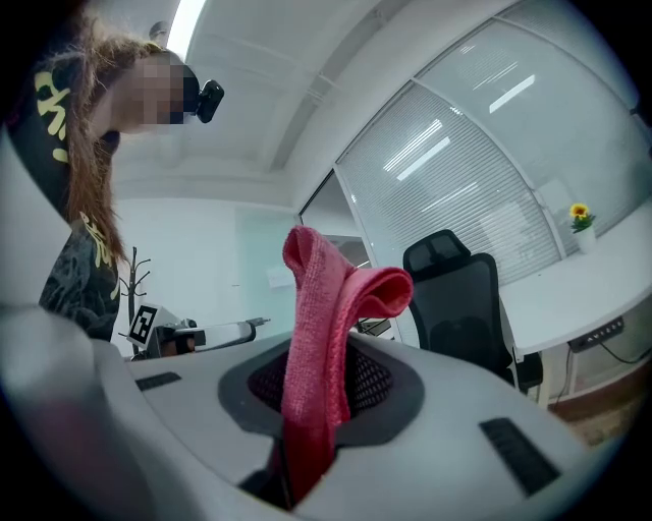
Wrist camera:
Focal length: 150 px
how far behind the cloth at pixel [326, 337], depth-wise, is the chair at pixel [464, 304] in meters? A rough figure will do. Return JSON.
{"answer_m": 0.5}
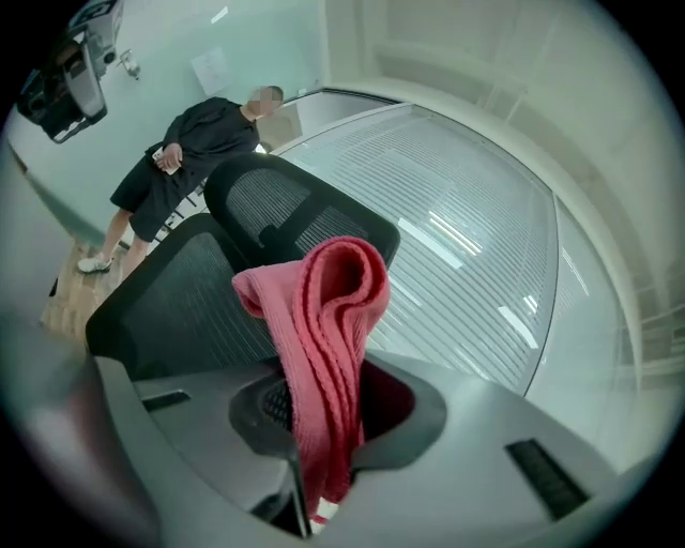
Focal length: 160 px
how far behind the cloth at pixel [326, 320], depth-wise, is the point at [384, 345] in meters? A rough figure will do. Return JSON.
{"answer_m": 0.2}
